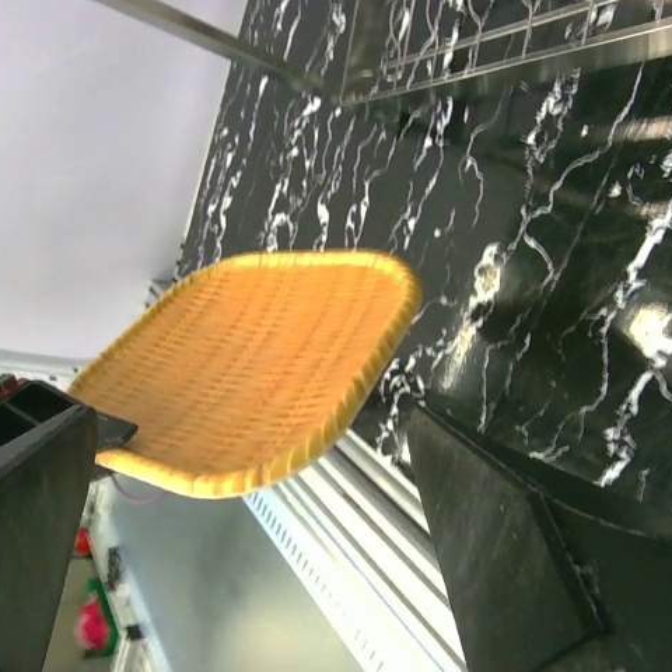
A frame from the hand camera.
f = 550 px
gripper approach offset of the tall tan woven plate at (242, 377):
10.6 centimetres.
